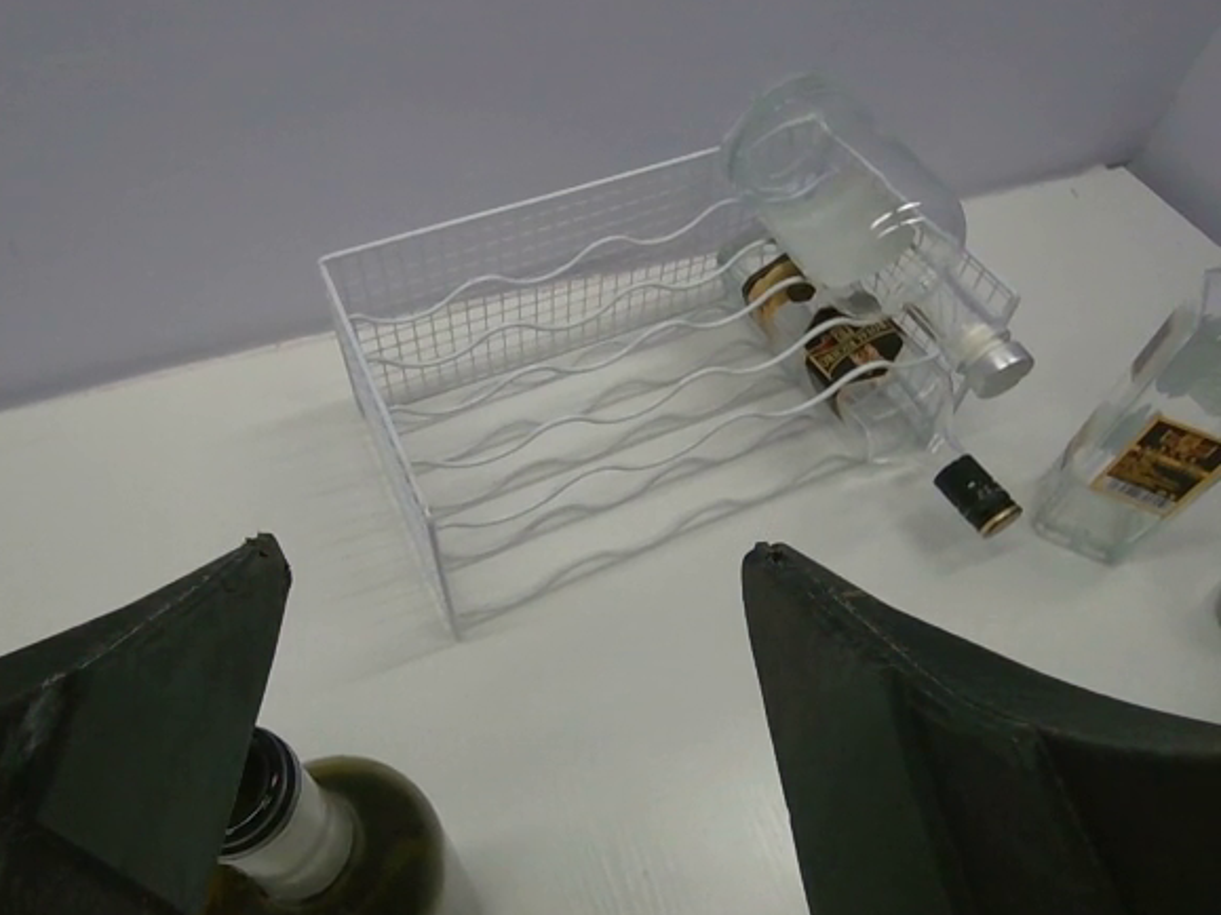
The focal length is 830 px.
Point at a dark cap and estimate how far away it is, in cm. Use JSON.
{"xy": [983, 502], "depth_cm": 50.4}
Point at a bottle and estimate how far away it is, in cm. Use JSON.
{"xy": [338, 861], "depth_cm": 23.1}
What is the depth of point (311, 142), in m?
0.540
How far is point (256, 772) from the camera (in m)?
0.186
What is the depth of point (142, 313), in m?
0.602
